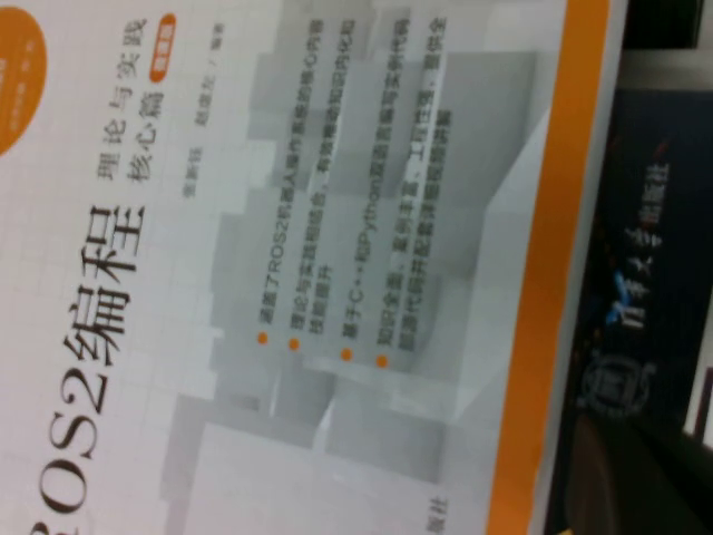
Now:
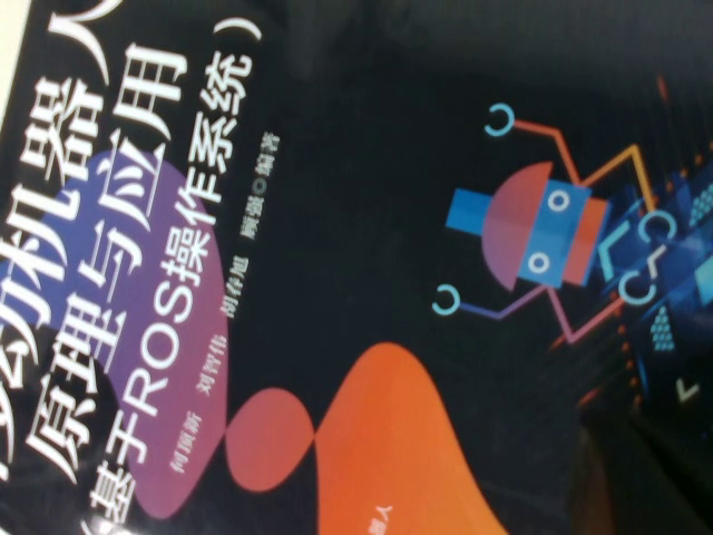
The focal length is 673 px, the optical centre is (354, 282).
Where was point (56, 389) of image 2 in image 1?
out of view
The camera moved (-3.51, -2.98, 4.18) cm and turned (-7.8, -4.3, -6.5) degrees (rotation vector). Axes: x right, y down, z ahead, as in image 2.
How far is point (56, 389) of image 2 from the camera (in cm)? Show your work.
Same point in image 1: out of view, so can't triangulate
Depth ≈ 19.3 cm
